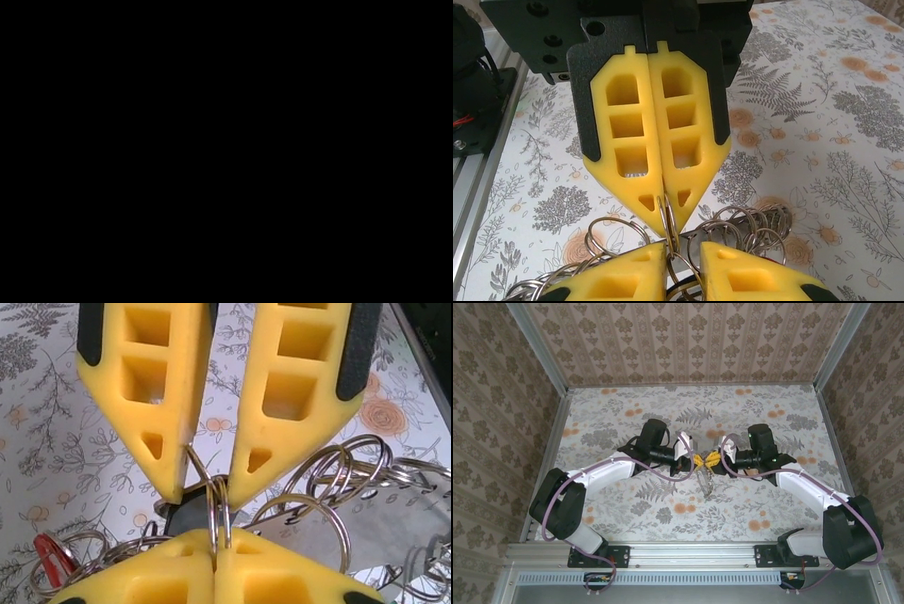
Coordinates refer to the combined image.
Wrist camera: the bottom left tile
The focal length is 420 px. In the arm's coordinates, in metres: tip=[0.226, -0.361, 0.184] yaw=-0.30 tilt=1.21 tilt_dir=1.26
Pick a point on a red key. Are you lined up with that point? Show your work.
Red key: pixel (51, 554)
Going straight down, the gripper lands at: (213, 548)
Offset right in the image ~ -0.093 m
Offset up in the image ~ 0.062 m
Image right, in the arm's axes = (cos(yaw), sin(yaw)) = (cos(-0.30), sin(-0.30)) = (0.955, -0.296)
Image up, in the arm's axes = (-sin(yaw), cos(yaw)) = (0.296, 0.955)
Move = offset right * image right + offset up * image up = -0.093 * (0.955, -0.296) + 0.062 * (0.296, 0.955) = (-0.070, 0.087) m
Goal = tip + move = (0.226, -0.361) + (-0.070, 0.087) = (0.156, -0.274) m
Length of the move = sqrt((-0.070)**2 + 0.087**2) = 0.112 m
Lined up (within 0.02 m)? 0.112 >= 0.02, so no
